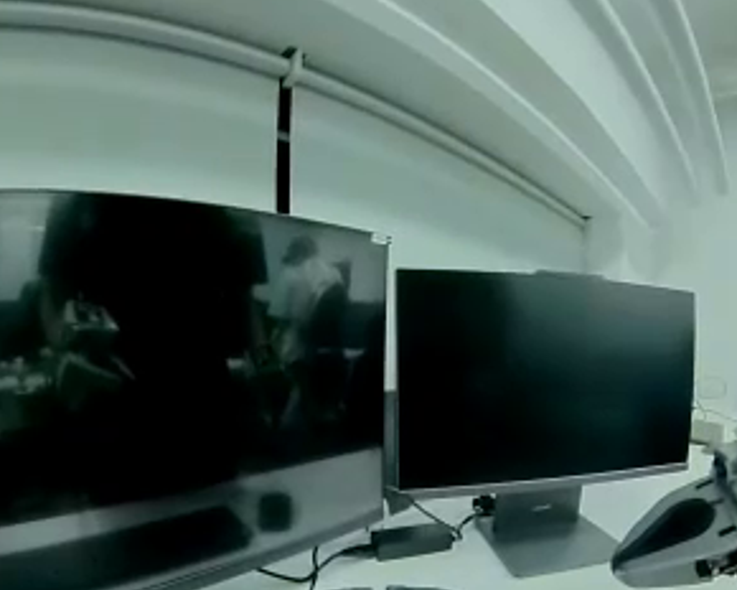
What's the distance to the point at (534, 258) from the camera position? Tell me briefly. Around 1630 mm.
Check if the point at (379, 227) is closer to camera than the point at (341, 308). nope
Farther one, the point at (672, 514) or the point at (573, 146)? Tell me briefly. The point at (573, 146) is more distant.
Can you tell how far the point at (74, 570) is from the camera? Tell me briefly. The camera is 223 mm from the point at (74, 570).
